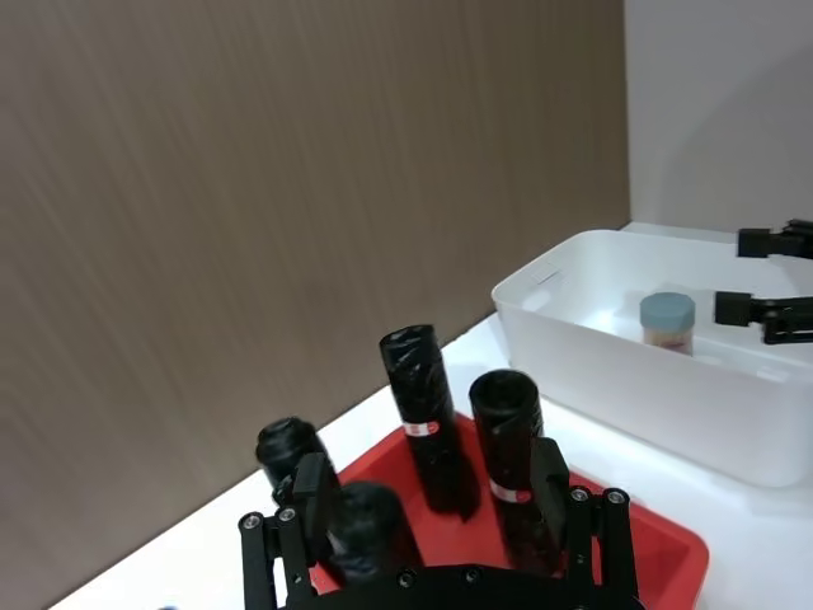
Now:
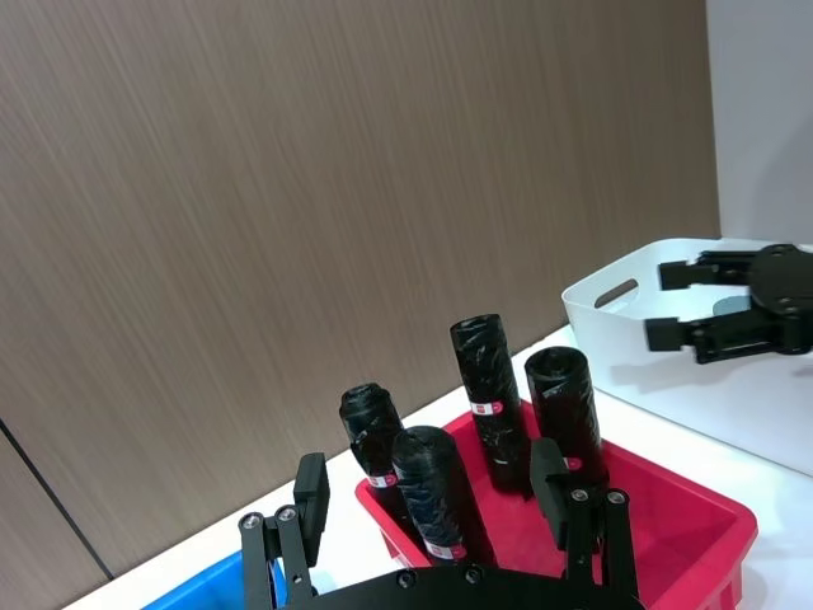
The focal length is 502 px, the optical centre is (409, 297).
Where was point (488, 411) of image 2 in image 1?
[423, 431]
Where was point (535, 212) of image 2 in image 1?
[459, 201]
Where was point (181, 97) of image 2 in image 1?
[25, 58]
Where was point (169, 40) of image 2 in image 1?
out of view
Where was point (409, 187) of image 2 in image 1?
[325, 175]
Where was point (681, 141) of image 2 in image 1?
[598, 127]
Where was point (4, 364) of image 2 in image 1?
out of view
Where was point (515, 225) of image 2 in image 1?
[439, 215]
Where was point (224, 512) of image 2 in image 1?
[118, 557]
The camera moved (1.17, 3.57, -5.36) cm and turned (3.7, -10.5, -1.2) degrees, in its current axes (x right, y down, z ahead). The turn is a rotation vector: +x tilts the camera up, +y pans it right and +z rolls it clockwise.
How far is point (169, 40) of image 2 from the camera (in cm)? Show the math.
Match in image 1: out of view, so can't triangulate
Depth by eye ≈ 45.3 cm
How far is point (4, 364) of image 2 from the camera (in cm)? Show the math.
Match in image 1: out of view, so can't triangulate
Depth by eye ≈ 44.0 cm
